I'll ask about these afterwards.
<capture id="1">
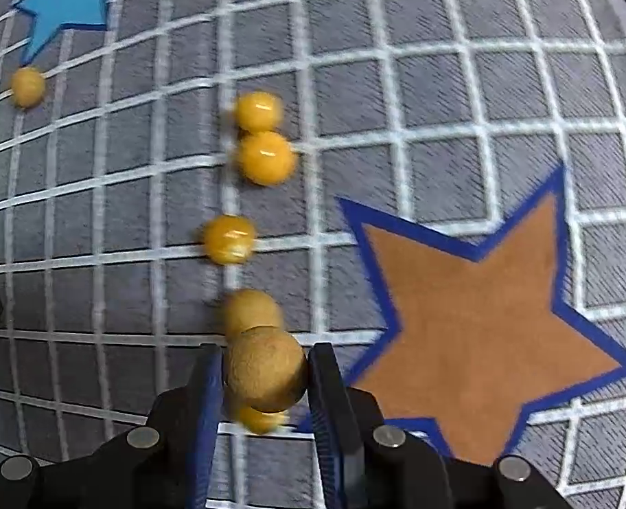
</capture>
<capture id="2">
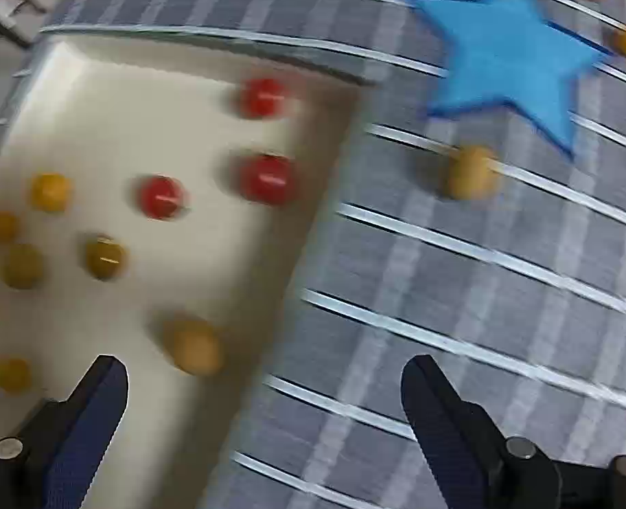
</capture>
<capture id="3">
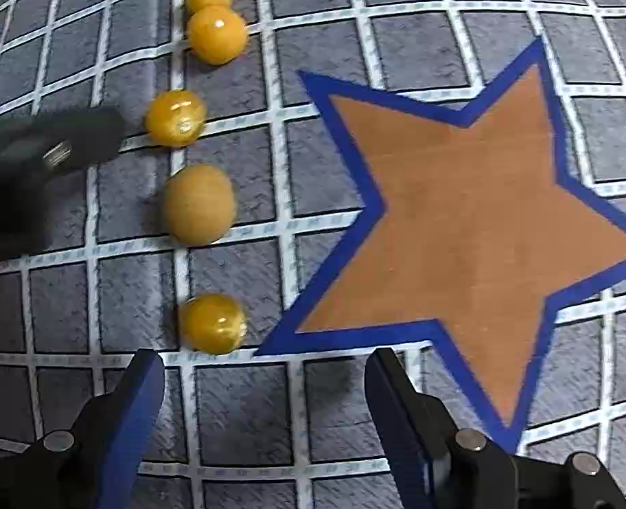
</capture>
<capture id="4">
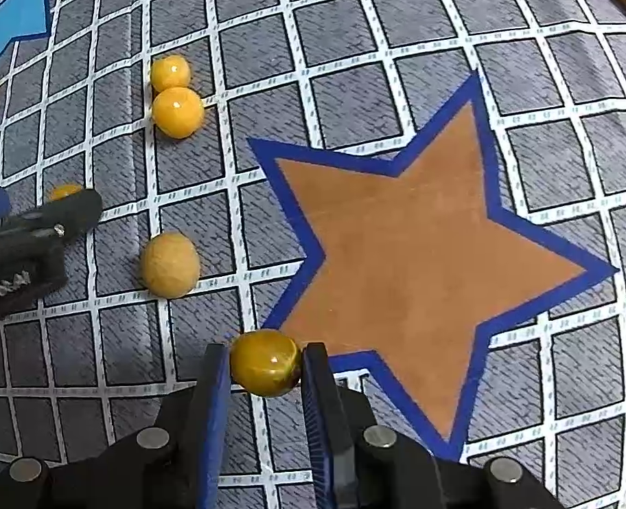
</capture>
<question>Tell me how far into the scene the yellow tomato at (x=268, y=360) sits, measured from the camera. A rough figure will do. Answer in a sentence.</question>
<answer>The yellow tomato at (x=268, y=360) sits about 4 in away.</answer>
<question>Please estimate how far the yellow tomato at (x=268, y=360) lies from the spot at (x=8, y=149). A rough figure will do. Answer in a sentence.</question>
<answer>It's about 9 in.</answer>
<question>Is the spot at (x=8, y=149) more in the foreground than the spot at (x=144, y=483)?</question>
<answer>nope</answer>
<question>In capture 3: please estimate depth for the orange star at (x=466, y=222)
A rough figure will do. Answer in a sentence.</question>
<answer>The orange star at (x=466, y=222) sits about 5 in away.</answer>
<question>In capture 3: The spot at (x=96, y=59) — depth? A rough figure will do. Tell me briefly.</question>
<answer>6 in or so.</answer>
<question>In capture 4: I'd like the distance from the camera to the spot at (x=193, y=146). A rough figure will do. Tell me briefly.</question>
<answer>Looks like 7 in.</answer>
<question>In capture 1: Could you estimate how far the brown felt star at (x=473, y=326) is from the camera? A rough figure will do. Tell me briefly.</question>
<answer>About 7 in from the camera.</answer>
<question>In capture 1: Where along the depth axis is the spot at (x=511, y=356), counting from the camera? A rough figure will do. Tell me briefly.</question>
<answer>Approximately 6 in.</answer>
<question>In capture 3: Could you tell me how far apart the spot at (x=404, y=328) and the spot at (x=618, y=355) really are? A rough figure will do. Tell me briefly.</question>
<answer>Roughly 3 in.</answer>
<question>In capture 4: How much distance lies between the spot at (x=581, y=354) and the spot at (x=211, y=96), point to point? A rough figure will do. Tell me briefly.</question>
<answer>Approximately 8 in.</answer>
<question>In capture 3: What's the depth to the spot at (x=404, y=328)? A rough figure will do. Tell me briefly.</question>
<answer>Maybe 5 in.</answer>
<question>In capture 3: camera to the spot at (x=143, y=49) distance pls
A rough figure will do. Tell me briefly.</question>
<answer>Depth: 6 in.</answer>
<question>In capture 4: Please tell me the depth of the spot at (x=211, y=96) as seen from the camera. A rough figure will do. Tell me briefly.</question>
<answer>7 in from the camera.</answer>
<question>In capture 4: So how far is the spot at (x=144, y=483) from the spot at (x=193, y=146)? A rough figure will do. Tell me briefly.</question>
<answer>Roughly 6 in in a straight line.</answer>
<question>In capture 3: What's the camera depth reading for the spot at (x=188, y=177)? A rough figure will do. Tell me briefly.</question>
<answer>About 5 in.</answer>
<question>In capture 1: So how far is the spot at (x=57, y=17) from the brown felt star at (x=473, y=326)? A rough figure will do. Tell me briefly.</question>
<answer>approx 13 in</answer>
